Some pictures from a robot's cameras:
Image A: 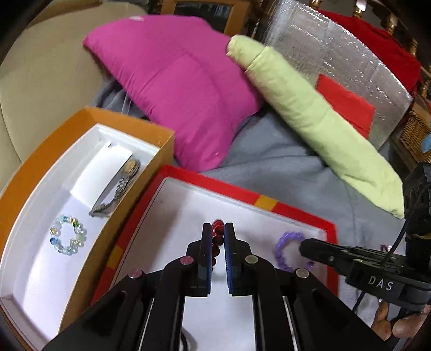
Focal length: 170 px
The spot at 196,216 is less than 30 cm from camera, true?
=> Yes
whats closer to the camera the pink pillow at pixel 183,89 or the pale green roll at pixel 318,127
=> The pink pillow
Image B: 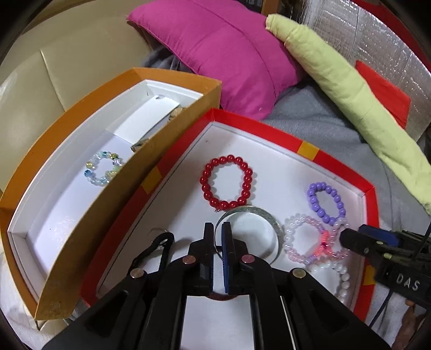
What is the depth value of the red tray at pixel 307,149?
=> 18.5 cm
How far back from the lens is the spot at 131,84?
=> 24.6 cm
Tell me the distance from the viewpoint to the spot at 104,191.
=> 10.8 cm
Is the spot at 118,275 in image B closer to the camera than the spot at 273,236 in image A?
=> Yes
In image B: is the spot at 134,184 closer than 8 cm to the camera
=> No
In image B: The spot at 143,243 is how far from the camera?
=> 14.1 cm
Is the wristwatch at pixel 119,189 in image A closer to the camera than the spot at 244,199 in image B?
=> No
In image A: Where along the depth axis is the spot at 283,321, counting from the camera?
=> 4.0 cm
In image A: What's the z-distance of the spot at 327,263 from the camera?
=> 11.2 cm
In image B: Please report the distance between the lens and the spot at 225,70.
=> 21.4 cm
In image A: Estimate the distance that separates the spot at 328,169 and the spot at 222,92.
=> 32.0 cm
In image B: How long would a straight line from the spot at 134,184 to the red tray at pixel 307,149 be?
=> 20.2 cm
